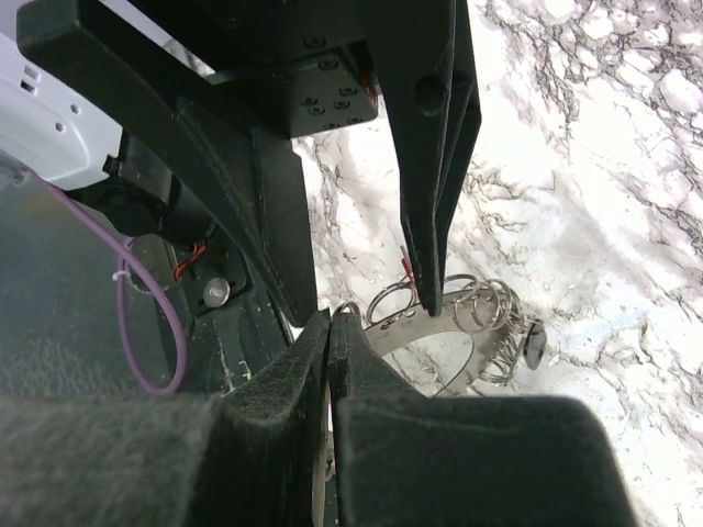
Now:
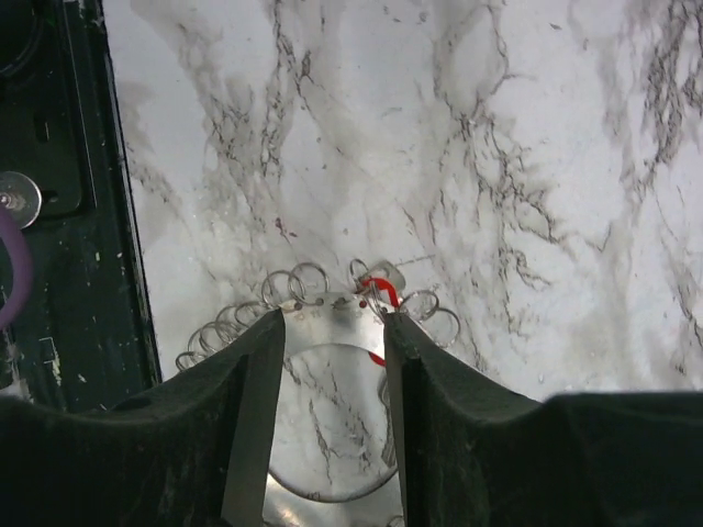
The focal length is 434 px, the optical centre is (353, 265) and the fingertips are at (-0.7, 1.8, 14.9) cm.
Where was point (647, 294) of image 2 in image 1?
[604, 202]
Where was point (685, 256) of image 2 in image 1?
[622, 166]
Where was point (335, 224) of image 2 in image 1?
[376, 243]
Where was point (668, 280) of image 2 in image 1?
[616, 187]
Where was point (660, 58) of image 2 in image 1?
[540, 70]
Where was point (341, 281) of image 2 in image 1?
[389, 274]
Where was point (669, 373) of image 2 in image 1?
[654, 248]
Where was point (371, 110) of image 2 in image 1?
[377, 177]
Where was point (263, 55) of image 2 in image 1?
[315, 177]
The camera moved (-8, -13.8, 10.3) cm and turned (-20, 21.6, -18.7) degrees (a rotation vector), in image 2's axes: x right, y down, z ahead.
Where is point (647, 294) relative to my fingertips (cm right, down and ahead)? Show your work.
Match in image 1: (604, 202)
Lens distortion: small
Corrected for the turn = (604, 202) rotated by (20, -21.6, 18.7) degrees = (460, 112)
Shift in x = 460 - 647 = -187 px
Pixels from centre = 460 - 353 = 107 px
Depth = (focal length · move right - pixels from centre · move ahead) / shift = (434 · (-8) - 107 · 10.3) / (-187) = (-3472 - 1102.1) / (-187) = -4574.1 / (-187) = 24.5 cm
Right of the camera ≈ 16.9 cm
Down from the camera ≈ 1.7 cm
Offset = (right, down, depth) - fingertips = (16.9, 1.7, 24.5) - (-0.7, 1.8, 14.9) = (17.6, -0.1, 9.6) cm
Is that point where the fingertips would close? no
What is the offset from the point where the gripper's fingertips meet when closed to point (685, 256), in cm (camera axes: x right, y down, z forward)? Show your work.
Match in image 1: (622, 166)
Lens distortion: small
Corrected for the turn = (622, 166) rotated by (20, -21.6, 18.7) degrees = (488, 86)
Shift in x = 488 - 685 = -197 px
Pixels from centre = 488 - 353 = 135 px
Depth = (focal length · move right - pixels from centre · move ahead) / shift = (434 · (-8) - 135 · 10.3) / (-197) = (-3472 - 1390.5) / (-197) = -4862.5 / (-197) = 24.7 cm
Right of the camera ≈ 19.2 cm
Down from the camera ≈ -0.5 cm
Offset = (right, down, depth) - fingertips = (19.2, -0.5, 24.7) - (-0.7, 1.8, 14.9) = (19.9, -2.3, 9.8) cm
Is that point where the fingertips would close? no
